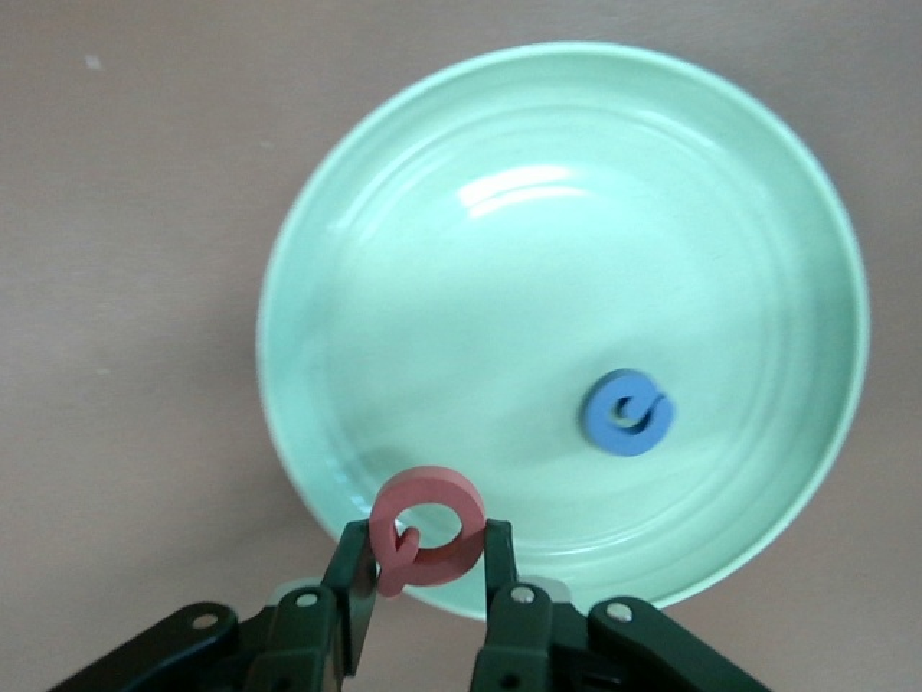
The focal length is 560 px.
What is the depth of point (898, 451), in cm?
21.4
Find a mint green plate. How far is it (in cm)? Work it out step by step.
Pixel: (558, 215)
Edges: (282, 230), (857, 402)
Apparent span = sqrt((857 - 282)^2 + (402 - 230)^2) = 600 px
Real span: about 19.3 cm
Depth = focal length * real span / apparent span = 560 * 19.3 / 600 = 18.0 cm
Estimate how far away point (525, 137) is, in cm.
18.4
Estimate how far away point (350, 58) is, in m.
0.186
